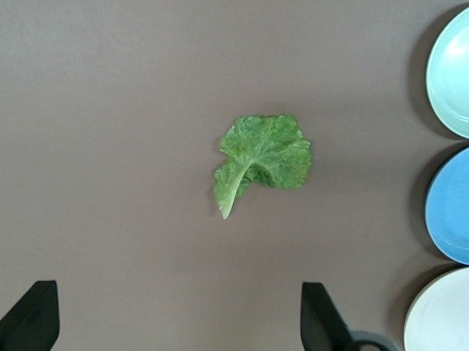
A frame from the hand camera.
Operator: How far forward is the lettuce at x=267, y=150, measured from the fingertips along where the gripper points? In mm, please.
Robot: 430 mm.
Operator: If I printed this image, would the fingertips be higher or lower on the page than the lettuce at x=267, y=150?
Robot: Lower.
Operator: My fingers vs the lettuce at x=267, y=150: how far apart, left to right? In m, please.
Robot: 0.098 m right.
